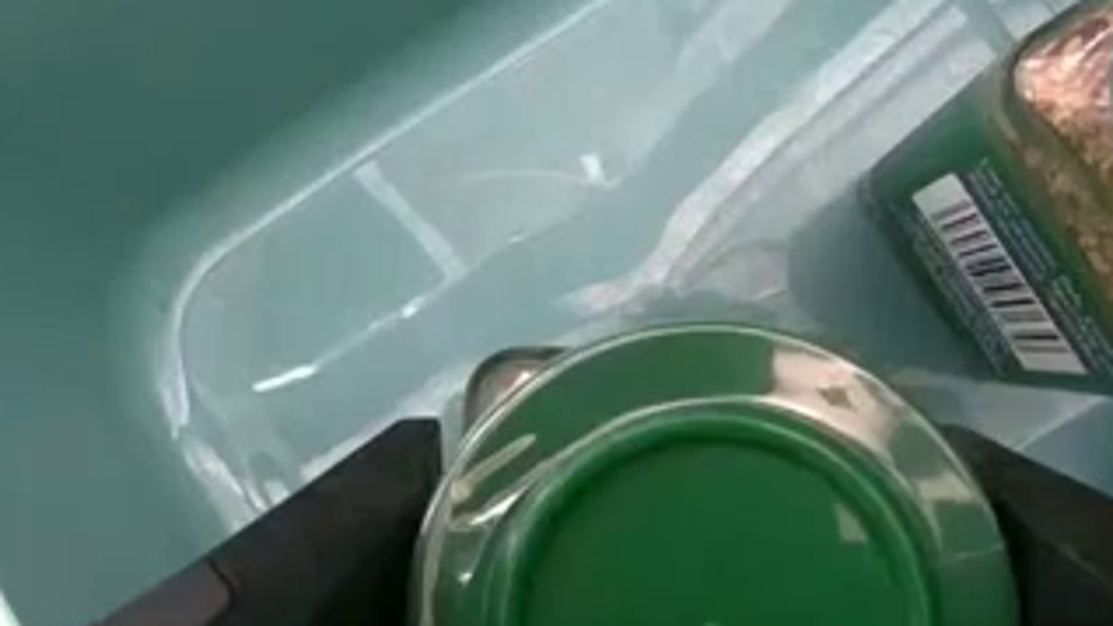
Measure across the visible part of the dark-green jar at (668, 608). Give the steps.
Actual size ≈ 4.2 cm
Endpoints: (411, 608), (1016, 608)
Size in the image = 1016 - 411 = 605 px
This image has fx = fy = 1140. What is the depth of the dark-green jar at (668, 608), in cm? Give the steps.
Distance from the camera = focal length * actual size / size in the image = 1140 * 4.2 / 605 = 7.9 cm
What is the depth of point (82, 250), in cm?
18.1
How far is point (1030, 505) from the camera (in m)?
0.085
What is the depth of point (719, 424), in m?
0.077
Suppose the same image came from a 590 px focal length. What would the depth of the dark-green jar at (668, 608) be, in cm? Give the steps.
Distance from the camera = focal length * actual size / size in the image = 590 * 4.2 / 605 = 4.1 cm
